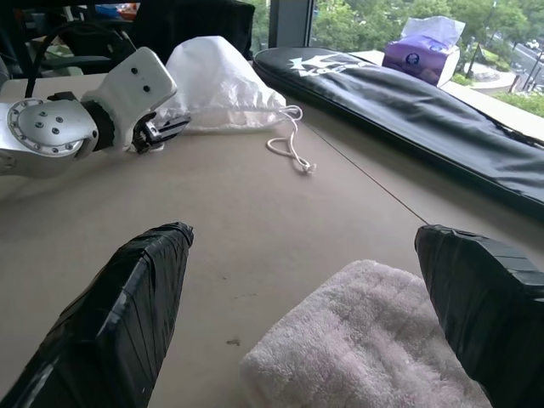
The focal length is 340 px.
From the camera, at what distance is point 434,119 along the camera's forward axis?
16.55 inches

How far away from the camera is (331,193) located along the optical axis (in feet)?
1.139

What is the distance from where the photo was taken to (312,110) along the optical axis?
501mm

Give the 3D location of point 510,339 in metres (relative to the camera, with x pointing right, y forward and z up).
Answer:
(0.046, 0.063, -0.025)

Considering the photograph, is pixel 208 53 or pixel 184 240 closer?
pixel 184 240

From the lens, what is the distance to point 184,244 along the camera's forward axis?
0.319 ft

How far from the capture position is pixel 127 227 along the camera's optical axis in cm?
29.2

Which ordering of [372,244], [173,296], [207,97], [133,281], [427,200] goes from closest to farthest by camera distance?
1. [133,281]
2. [173,296]
3. [372,244]
4. [427,200]
5. [207,97]

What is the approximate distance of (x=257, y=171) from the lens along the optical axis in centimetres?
37.2

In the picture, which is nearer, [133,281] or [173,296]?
[133,281]

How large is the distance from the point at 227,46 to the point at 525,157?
0.398 metres

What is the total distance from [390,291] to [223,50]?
0.400 metres

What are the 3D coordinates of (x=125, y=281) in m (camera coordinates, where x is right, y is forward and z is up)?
(-0.028, 0.064, -0.014)

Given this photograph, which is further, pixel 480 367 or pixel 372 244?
pixel 372 244

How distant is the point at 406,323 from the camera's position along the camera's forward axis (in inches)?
7.44

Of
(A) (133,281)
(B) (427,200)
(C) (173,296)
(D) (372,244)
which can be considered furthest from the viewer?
(B) (427,200)

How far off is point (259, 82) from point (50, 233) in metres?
0.310

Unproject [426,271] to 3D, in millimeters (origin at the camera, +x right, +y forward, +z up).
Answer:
(46, 97, -19)

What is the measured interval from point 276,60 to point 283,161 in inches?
11.35

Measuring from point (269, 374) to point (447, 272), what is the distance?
4.25 inches

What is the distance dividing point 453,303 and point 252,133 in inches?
15.29

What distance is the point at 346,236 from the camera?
11.70 inches

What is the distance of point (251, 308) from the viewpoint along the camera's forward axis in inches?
9.32
